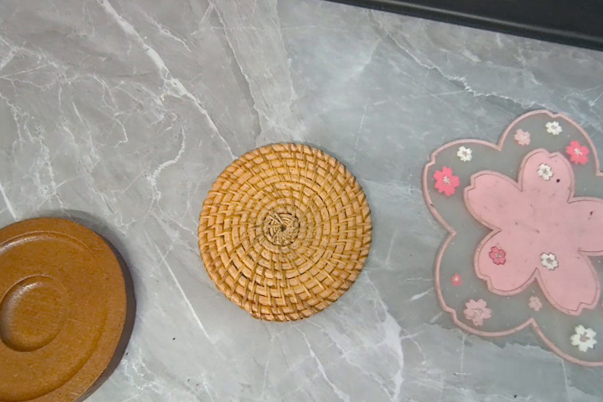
Between the rattan coaster located at (285, 215) and the pink flower coaster located at (556, 229), the bigger one in real life is the pink flower coaster.
The side of the image the rattan coaster located at (285, 215) must move toward to reach the brown coaster located at (34, 313) is the left.
If the robot picked up the brown coaster located at (34, 313), it would carry it to the pink flower coaster located at (556, 229) by moving it to the right in the frame.
